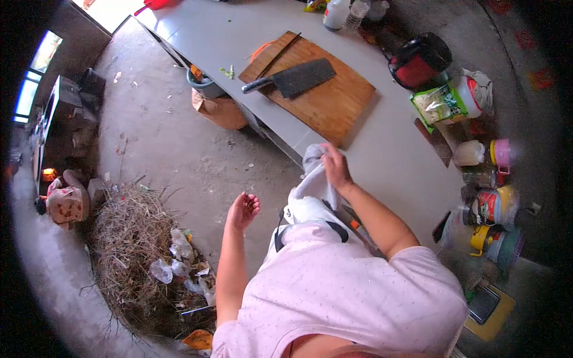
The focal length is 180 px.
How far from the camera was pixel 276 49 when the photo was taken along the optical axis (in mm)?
522

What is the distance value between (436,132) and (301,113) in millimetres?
601

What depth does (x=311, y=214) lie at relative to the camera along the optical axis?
2.112 feet

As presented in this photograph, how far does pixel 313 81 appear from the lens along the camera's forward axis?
53.0cm

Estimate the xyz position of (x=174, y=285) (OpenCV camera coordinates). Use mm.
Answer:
(-947, 909, 1071)

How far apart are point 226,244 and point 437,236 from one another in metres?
0.86

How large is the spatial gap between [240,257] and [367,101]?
618 millimetres

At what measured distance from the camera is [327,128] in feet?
1.79

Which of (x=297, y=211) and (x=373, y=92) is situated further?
(x=297, y=211)

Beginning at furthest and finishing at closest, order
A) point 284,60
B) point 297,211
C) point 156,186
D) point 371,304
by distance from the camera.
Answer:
point 156,186 → point 297,211 → point 284,60 → point 371,304

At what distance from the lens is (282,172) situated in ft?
4.27

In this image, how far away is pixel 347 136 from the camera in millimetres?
556

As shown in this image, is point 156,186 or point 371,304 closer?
point 371,304

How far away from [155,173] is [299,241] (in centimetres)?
147.6

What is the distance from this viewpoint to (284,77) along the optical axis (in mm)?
524

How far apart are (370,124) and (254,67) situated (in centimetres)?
43.2

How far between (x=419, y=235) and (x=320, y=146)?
0.60 m

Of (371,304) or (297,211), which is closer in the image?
(371,304)

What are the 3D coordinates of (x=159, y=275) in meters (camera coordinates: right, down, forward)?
(-1.023, 0.787, 0.989)

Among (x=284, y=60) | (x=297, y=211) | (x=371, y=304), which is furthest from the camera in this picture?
(x=297, y=211)

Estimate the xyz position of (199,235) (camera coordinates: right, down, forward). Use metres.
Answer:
(-0.729, 0.489, 1.289)

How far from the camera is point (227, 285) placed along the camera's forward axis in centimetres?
33.1

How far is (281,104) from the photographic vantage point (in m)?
0.53
